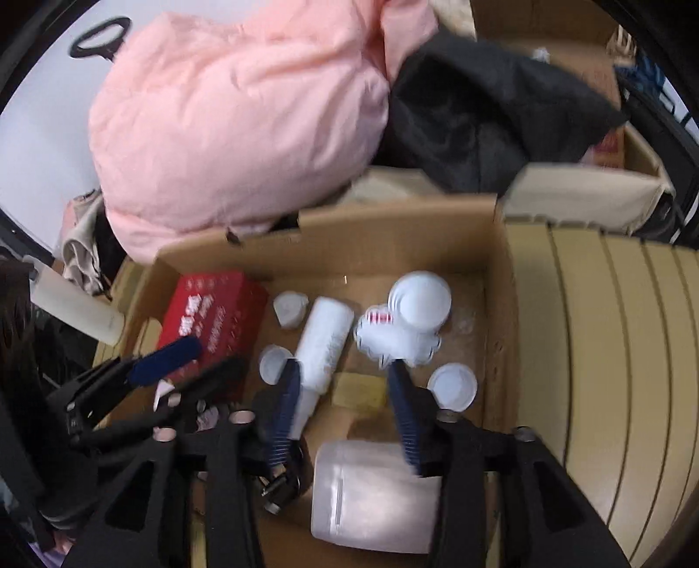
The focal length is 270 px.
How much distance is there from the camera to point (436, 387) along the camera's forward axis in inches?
5.56

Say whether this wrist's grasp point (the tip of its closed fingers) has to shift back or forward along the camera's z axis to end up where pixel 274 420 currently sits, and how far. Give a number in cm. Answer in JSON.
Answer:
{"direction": "back", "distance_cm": 5.5}

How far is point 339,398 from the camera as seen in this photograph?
0.16m

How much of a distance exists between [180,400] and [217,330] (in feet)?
0.30

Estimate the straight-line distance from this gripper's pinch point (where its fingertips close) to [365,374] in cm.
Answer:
4.6

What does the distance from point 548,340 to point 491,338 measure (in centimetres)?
5.0

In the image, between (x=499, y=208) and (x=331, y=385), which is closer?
(x=499, y=208)

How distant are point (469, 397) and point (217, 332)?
17.3cm

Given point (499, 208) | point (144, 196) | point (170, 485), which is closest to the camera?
point (170, 485)

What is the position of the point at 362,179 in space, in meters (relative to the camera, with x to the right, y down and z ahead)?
(0.016, -0.106, 0.227)

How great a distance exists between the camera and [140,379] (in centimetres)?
12.4

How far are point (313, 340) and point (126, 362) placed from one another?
0.419ft

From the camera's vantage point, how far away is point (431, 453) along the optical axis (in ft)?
0.21

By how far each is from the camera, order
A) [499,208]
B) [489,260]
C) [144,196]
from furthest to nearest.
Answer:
[144,196], [489,260], [499,208]

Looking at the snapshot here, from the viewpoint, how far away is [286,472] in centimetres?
14.5

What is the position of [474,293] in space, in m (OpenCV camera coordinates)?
(0.087, -0.002, 0.166)

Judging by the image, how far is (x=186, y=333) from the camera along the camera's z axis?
20.7 centimetres

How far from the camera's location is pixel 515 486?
4.5 centimetres

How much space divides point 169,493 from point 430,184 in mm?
245

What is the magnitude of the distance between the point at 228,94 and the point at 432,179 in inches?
6.87

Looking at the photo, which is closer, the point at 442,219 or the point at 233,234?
the point at 442,219

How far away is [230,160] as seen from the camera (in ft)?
0.55

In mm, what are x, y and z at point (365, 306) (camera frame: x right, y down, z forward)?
(14, 7, 192)

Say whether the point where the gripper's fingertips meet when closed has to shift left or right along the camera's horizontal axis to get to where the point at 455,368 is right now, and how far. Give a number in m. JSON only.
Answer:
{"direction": "right", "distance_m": 0.063}

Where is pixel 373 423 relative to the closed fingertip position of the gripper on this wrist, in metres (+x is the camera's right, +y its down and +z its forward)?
(0.017, 0.043, 0.026)

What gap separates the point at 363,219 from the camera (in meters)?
0.15
